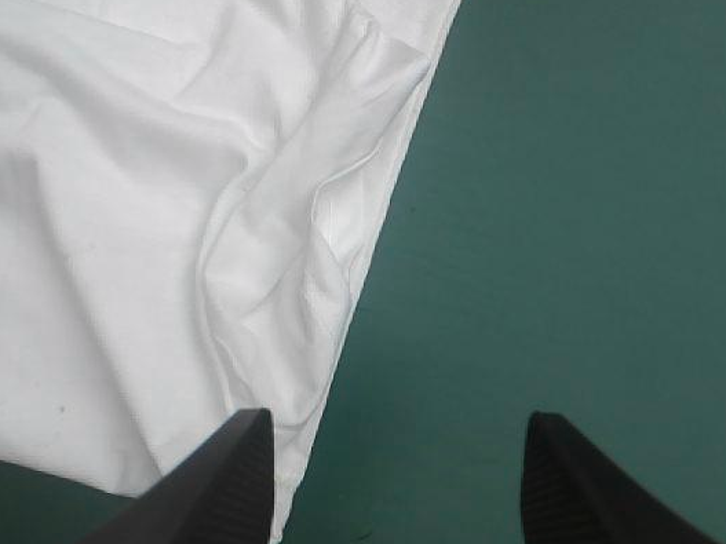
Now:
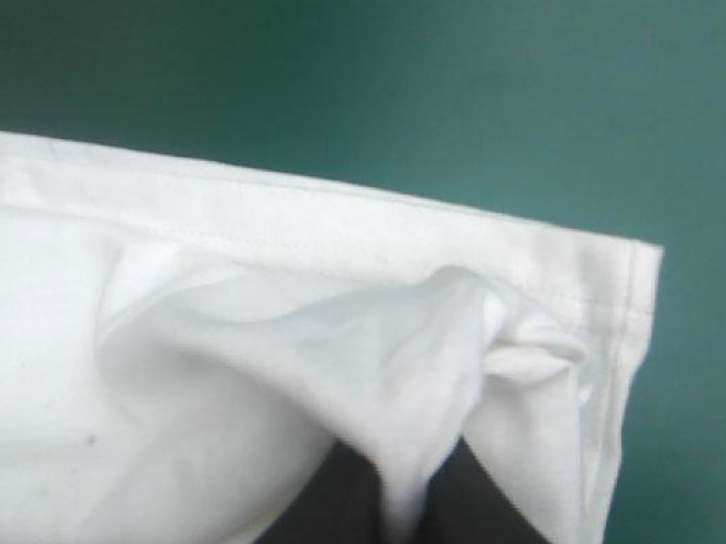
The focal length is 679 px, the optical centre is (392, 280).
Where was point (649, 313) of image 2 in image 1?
[426, 20]
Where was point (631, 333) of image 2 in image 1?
[418, 27]
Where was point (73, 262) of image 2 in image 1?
out of view
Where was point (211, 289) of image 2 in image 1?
out of view
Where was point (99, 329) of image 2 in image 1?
out of view
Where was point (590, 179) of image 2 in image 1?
out of view
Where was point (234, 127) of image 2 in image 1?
out of view
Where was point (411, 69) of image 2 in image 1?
out of view
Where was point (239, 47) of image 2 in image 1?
out of view
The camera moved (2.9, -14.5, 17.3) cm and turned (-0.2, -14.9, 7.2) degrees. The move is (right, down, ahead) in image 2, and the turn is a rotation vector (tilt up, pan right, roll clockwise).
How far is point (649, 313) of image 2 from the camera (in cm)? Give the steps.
Match in image 1: (426, 20)
Lens distortion: small
Corrected for the turn = (426, 20) rotated by (0.2, 14.9, -7.2) degrees = (574, -7)
Parallax in y = -7 − 313 = -320 px
Pixels from centre = -7 − 280 = -287 px
Depth = (focal length × move down − pixels from centre × move ahead) ÷ parallax = (679 × (-14.5) − (-287) × 17.3) ÷ (-320) = (-9845.5 − (-4965.1)) ÷ (-320) = -4880.4 ÷ (-320) = 15.3 cm
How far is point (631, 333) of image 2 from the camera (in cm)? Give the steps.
Match in image 1: (418, 27)
Lens distortion: small
Corrected for the turn = (418, 27) rotated by (0.2, 14.9, -7.2) degrees = (566, 2)
Parallax in y = 2 − 333 = -331 px
Pixels from centre = 2 − 280 = -278 px
Depth = (focal length × move down − pixels from centre × move ahead) ÷ parallax = (679 × (-14.5) − (-278) × 17.3) ÷ (-331) = (-9845.5 − (-4809.4)) ÷ (-331) = -5036.1 ÷ (-331) = 15.2 cm
